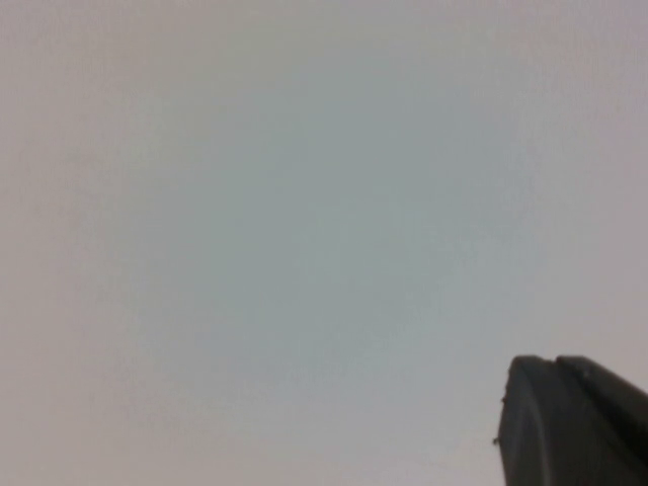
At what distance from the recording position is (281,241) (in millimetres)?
487

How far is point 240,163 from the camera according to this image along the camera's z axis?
47.0 centimetres

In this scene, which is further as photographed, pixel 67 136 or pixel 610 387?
pixel 67 136

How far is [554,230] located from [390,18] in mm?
208

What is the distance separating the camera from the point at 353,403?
0.53 meters

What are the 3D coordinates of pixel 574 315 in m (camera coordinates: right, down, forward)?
(0.205, 0.055, 0.512)

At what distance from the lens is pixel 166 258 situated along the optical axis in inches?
19.21

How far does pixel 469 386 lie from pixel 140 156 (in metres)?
0.33

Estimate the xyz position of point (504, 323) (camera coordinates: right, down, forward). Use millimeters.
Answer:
(148, 62, 512)

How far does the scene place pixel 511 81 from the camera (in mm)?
460

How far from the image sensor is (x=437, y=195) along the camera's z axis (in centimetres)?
48.1

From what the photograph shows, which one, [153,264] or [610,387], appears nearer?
[610,387]

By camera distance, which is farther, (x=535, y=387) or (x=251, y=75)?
(x=251, y=75)

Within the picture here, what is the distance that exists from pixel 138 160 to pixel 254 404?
0.731 feet

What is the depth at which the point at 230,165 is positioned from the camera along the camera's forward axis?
47.0 centimetres

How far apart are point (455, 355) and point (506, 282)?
7.5 cm

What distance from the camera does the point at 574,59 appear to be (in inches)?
17.98

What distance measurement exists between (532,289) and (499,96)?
0.517 feet

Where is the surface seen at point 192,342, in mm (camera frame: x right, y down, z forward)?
(-109, 78, 508)

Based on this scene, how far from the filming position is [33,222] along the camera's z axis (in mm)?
477

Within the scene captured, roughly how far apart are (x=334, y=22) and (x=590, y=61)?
0.19m
